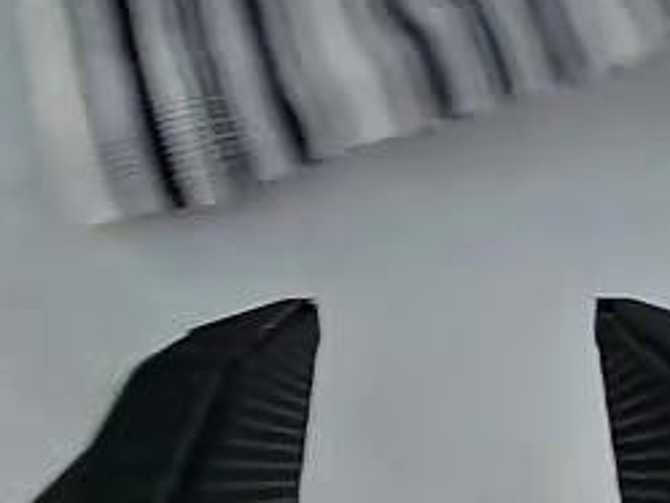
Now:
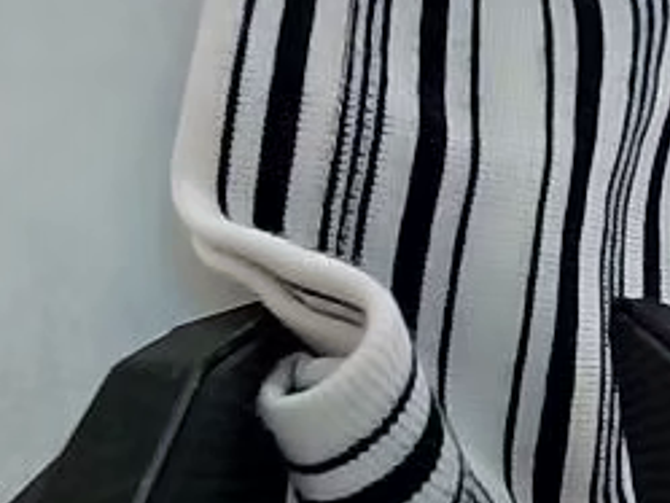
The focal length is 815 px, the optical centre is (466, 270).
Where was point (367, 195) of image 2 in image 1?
out of view
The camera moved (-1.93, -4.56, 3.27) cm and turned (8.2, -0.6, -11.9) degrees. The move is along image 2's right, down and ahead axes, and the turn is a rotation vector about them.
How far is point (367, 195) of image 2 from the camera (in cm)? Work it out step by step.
In image 1: out of view, so can't triangulate
Estimated depth ~ 10.2 cm
